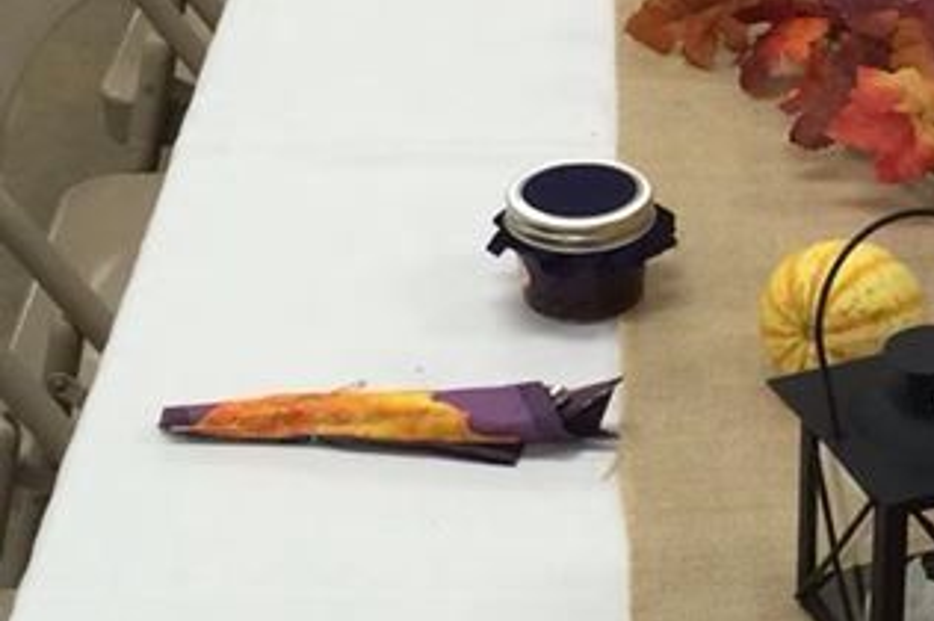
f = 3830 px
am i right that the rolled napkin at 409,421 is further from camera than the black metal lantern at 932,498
Yep

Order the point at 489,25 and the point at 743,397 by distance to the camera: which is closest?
The point at 743,397

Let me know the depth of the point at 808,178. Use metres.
2.09 metres

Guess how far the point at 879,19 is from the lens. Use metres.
2.14 metres

